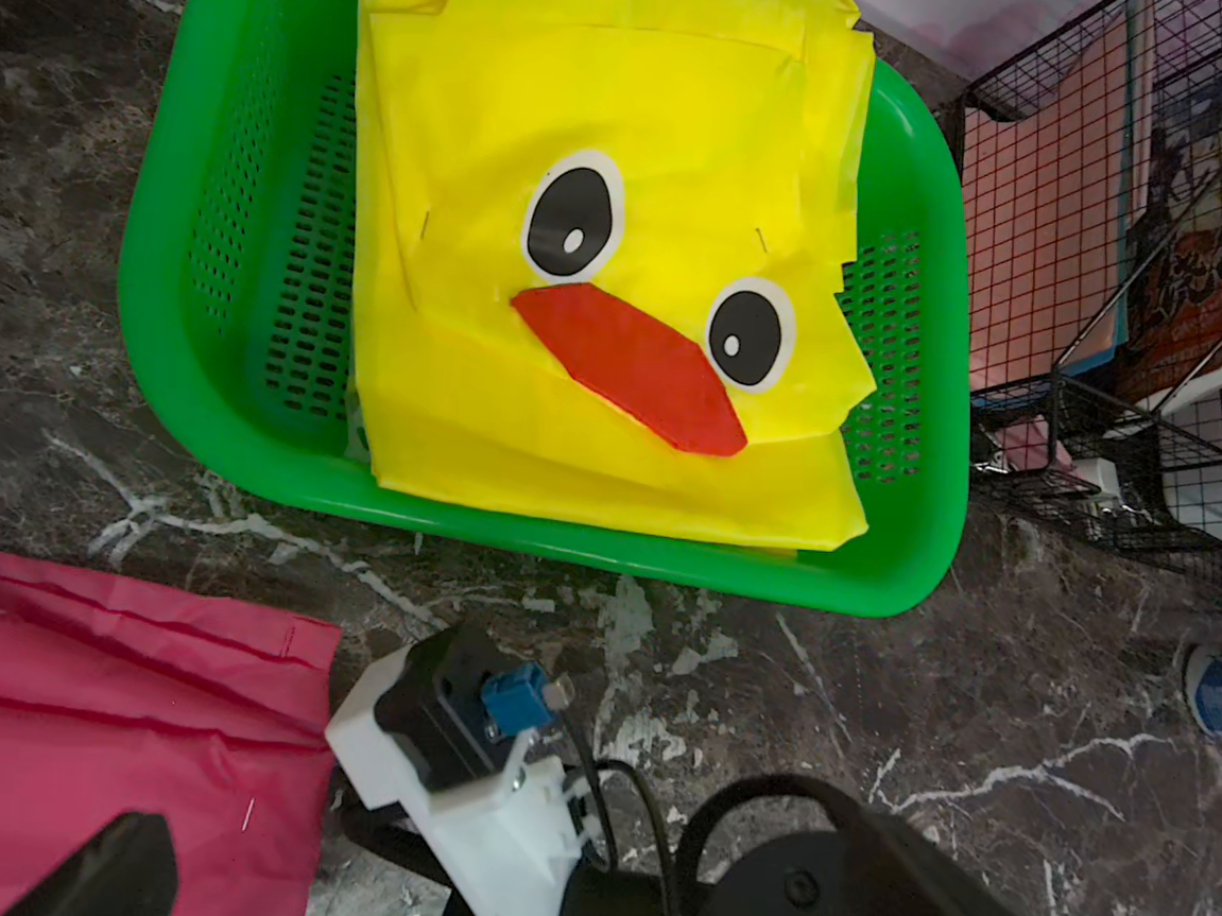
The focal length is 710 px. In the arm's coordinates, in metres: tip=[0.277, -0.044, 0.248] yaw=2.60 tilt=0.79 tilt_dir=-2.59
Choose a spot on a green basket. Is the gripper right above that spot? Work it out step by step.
Green basket: pixel (171, 197)
Going straight down, the gripper lands at: (369, 751)
Offset right in the picture ≈ -0.054 m
Offset up in the picture ≈ 0.150 m
Picture right, in the arm's axes = (cos(yaw), sin(yaw)) = (cos(2.60), sin(2.60)) = (-0.857, 0.516)
Picture up, in the arm's axes = (-sin(yaw), cos(yaw)) = (-0.516, -0.857)
Move = offset right × picture right + offset up × picture up = -0.054 × (-0.857, 0.516) + 0.150 × (-0.516, -0.857) = (-0.031, -0.156) m
Goal = tip + move = (0.277, -0.044) + (-0.031, -0.156) = (0.246, -0.200) m
Length of the move = √((-0.031)² + (-0.156)²) = 0.159 m
Lined up (within 0.02 m)? 0.159 ≥ 0.02, so no
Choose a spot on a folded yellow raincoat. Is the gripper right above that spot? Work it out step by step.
Folded yellow raincoat: pixel (611, 197)
Going straight down, the gripper lands at: (369, 751)
Offset right in the picture ≈ 0.121 m
Offset up in the picture ≈ 0.198 m
Picture right, in the arm's axes = (cos(yaw), sin(yaw)) = (cos(2.60), sin(2.60)) = (-0.857, 0.516)
Picture up, in the arm's axes = (-sin(yaw), cos(yaw)) = (-0.516, -0.857)
Move = offset right × picture right + offset up × picture up = 0.121 × (-0.857, 0.516) + 0.198 × (-0.516, -0.857) = (-0.206, -0.107) m
Goal = tip + move = (0.277, -0.044) + (-0.206, -0.107) = (0.071, -0.151) m
Length of the move = √((-0.206)² + (-0.107)²) = 0.232 m
Lined up (within 0.02 m)? 0.232 ≥ 0.02, so no
